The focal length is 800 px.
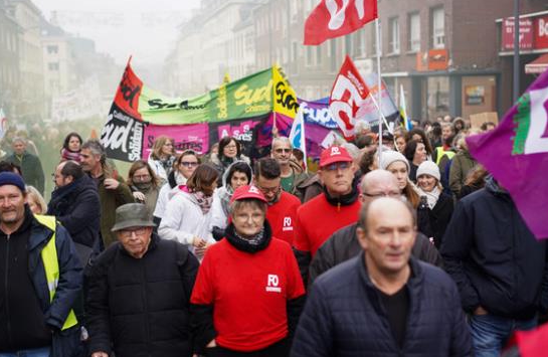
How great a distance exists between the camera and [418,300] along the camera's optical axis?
3213 mm

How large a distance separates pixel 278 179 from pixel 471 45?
23774mm

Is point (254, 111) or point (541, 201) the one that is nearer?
point (541, 201)

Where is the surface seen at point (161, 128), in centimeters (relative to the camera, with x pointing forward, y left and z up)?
(1176, 165, 74)

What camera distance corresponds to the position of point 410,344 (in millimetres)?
3173

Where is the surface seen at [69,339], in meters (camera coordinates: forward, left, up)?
(4.91, 1.25, -0.98)

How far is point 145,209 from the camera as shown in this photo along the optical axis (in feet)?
15.7

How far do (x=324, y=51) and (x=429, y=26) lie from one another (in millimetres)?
18031

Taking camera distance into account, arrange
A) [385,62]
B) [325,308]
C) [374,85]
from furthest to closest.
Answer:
[385,62] → [374,85] → [325,308]

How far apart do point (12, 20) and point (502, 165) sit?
193 feet

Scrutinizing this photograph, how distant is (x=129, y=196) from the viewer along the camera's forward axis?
7.68 metres

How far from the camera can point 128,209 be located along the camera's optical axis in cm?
472

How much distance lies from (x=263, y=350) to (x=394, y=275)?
149 centimetres

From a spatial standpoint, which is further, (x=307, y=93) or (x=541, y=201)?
(x=307, y=93)

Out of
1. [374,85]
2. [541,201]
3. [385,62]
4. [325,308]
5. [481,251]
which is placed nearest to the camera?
[325,308]

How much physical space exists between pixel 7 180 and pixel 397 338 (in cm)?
264

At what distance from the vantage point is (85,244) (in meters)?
6.23

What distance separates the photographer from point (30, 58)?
71.1 meters

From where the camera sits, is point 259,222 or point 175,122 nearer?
point 259,222

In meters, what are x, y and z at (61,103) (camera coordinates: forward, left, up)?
(21.44, 5.68, 2.02)

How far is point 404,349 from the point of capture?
10.4ft

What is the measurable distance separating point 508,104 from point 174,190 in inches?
902

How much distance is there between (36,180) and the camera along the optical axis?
38.1ft
